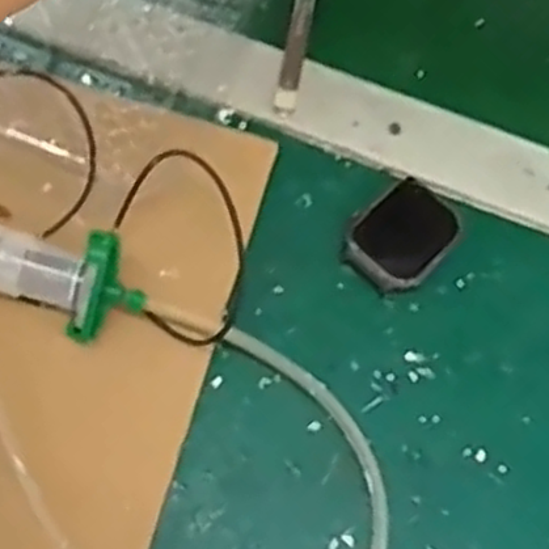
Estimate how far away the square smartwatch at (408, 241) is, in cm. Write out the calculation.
Endpoints: (435, 194), (364, 277)
True size ≈ 5.2 cm
Size in the image = √((435 − 364)² + (277 − 194)²) = 109 px
Focal length ≈ 890 px
Depth = focal length × true size ÷ size in the image = 890 × 5.2 ÷ 109 = 42.5 cm
